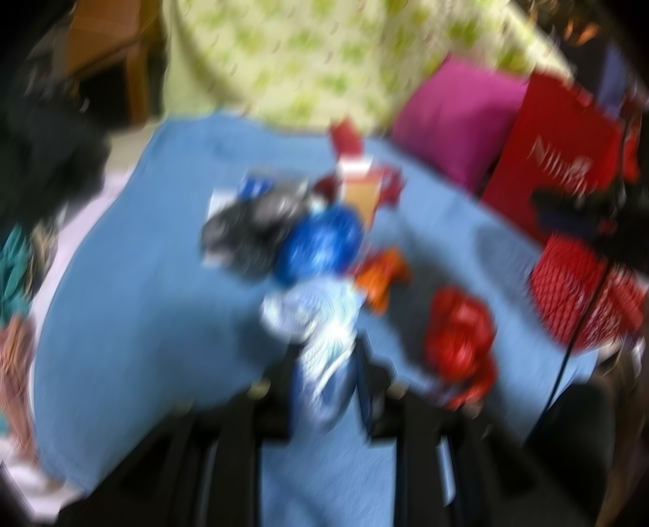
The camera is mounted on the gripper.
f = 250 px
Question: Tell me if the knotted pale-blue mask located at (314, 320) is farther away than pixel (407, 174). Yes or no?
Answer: No

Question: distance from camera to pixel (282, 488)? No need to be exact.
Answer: About 5 inches

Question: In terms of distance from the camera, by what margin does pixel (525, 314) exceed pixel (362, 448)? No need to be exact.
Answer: About 4 inches

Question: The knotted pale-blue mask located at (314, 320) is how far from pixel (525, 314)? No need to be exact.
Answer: About 11 inches

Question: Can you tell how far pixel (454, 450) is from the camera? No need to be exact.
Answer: About 2 inches

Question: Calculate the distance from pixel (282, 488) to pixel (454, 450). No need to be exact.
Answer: About 5 inches

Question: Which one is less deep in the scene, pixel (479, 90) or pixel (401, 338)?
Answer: Pixel (401, 338)

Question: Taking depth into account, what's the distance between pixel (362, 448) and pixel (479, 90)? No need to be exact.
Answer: About 26 inches

